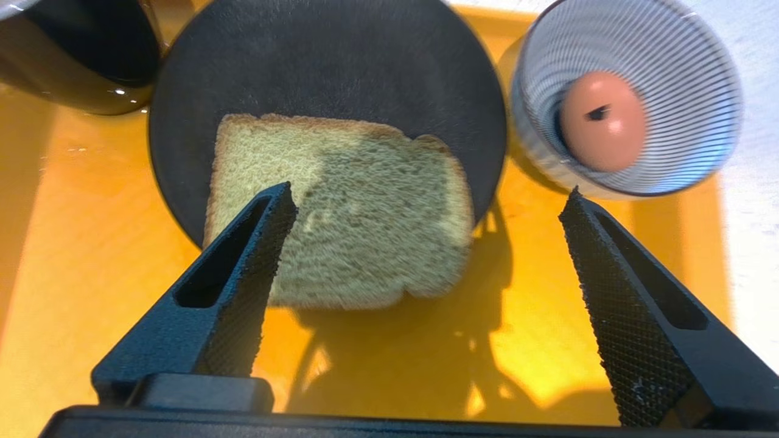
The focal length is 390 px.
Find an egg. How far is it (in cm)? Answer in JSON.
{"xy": [602, 121], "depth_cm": 21.0}
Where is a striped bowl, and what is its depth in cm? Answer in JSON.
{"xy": [688, 106], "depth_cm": 21.5}
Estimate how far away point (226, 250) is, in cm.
9.3
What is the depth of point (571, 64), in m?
0.231
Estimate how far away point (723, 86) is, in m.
0.205
